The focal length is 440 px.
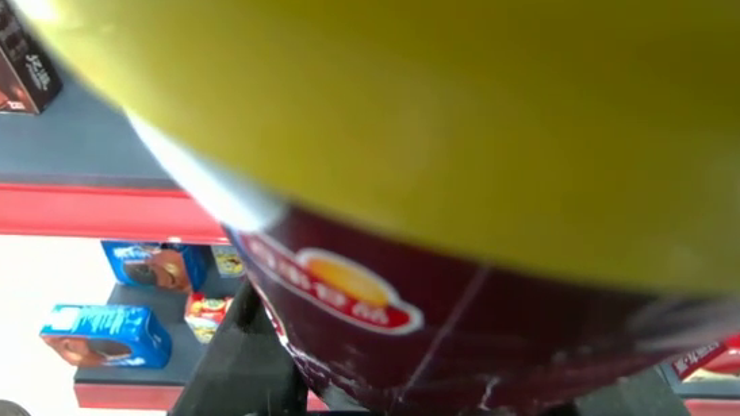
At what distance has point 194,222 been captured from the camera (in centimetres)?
32.3

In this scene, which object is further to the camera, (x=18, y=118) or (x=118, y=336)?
(x=118, y=336)

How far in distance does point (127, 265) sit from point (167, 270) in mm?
62

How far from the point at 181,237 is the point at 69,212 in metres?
0.080

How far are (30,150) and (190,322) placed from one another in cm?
35.1

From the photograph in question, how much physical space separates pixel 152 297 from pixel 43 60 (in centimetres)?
41.9

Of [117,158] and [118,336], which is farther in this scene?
[118,336]

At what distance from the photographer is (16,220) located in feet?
1.043

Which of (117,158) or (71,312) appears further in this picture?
(71,312)

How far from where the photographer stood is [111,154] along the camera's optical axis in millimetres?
327

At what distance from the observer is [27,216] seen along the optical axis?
31.7 cm

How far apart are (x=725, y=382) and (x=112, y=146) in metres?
0.879

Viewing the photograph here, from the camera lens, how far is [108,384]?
0.606 meters

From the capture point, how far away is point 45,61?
35.4cm

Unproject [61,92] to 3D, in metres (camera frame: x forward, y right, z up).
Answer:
(0.374, -0.258, 0.097)

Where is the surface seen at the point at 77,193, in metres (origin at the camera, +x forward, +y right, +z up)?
(0.310, -0.204, 0.010)

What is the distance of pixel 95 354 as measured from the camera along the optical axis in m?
0.598

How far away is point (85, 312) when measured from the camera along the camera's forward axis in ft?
1.910

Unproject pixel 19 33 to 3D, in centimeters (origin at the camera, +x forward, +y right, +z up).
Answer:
(32.9, -25.6, 12.8)

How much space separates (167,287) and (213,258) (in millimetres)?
82

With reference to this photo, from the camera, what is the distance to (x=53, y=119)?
1.148 feet
